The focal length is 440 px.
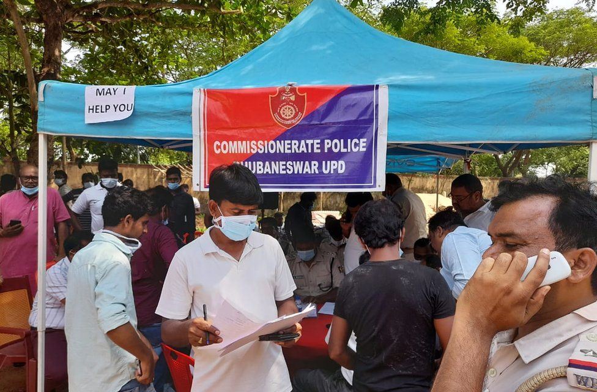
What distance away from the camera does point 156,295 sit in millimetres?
3465

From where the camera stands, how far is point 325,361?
324cm

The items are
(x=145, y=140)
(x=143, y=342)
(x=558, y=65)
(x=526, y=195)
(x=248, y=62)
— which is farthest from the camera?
(x=558, y=65)

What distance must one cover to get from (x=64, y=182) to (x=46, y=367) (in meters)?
5.70

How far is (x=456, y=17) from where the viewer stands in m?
8.91

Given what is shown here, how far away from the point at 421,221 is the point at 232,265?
3.83m

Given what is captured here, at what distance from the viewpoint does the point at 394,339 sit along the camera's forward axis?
203 cm

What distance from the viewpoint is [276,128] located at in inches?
116

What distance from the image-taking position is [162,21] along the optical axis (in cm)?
770

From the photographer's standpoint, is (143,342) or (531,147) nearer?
(143,342)

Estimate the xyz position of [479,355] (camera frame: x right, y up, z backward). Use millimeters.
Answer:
(369, -325, -906)

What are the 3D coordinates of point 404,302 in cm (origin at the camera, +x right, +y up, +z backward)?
(48, -48, -200)

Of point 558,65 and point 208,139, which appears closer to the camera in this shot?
point 208,139

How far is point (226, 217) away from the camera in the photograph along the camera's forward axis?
2.15m

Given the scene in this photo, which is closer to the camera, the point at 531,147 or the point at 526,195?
the point at 526,195

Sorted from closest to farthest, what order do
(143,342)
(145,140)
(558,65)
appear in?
(143,342) → (145,140) → (558,65)

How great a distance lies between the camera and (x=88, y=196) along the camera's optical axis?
5.44m

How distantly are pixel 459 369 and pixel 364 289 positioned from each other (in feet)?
3.80

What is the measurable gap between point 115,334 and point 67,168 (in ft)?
47.1

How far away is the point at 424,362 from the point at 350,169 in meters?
1.28

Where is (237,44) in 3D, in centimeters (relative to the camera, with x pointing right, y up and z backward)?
(-173, 430, -1262)

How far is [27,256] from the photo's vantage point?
468 centimetres

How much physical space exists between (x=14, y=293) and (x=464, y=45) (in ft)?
47.3
